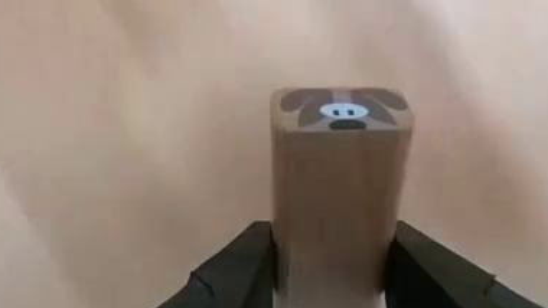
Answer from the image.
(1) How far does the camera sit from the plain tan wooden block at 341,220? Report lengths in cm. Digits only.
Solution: 8.4
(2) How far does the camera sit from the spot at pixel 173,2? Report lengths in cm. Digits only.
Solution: 13.9
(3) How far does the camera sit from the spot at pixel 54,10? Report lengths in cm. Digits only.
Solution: 14.4
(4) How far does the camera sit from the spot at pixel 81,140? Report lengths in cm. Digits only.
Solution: 15.0
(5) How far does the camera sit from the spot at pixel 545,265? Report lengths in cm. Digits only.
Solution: 13.7
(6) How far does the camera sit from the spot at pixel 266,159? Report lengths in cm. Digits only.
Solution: 14.3
